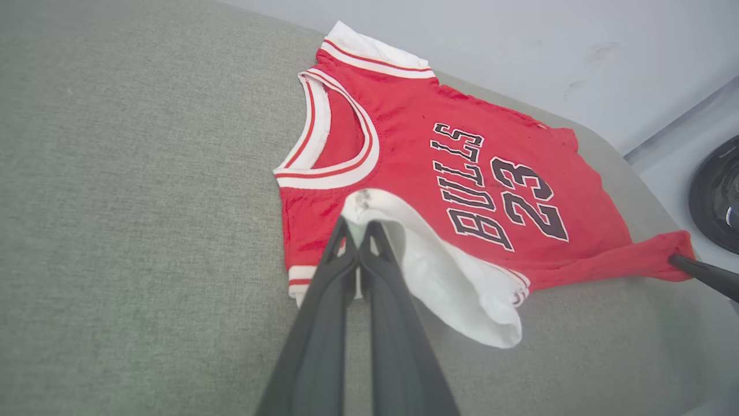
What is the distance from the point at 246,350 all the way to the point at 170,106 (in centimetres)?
19.8

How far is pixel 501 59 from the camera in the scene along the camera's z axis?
0.686 m

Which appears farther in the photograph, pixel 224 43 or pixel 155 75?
pixel 224 43

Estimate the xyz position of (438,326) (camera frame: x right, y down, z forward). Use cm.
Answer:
(5.1, 9.6, 21.0)

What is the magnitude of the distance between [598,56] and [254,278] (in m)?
0.949

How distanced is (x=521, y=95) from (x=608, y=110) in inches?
13.53

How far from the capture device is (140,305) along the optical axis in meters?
0.150

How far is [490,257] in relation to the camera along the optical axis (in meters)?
0.258

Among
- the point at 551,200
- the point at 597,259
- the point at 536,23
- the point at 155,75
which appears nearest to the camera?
the point at 155,75

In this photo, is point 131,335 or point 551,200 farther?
point 551,200

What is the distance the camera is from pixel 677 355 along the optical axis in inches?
11.92

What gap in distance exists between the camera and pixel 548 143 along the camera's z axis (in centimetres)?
44.0

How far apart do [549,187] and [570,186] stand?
5.1 cm

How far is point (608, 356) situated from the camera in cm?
26.3

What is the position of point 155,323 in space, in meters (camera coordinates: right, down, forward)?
(-0.119, 0.069, 0.150)

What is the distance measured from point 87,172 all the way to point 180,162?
0.177 ft

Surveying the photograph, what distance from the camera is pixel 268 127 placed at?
0.807 feet

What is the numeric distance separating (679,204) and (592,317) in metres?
1.165

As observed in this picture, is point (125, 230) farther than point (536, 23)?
No

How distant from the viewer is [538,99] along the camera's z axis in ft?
2.613

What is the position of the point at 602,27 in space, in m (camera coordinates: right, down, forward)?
(0.552, -0.410, 0.644)

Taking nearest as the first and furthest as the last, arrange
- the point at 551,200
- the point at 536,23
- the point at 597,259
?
the point at 597,259, the point at 551,200, the point at 536,23

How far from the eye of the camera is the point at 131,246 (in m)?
0.161
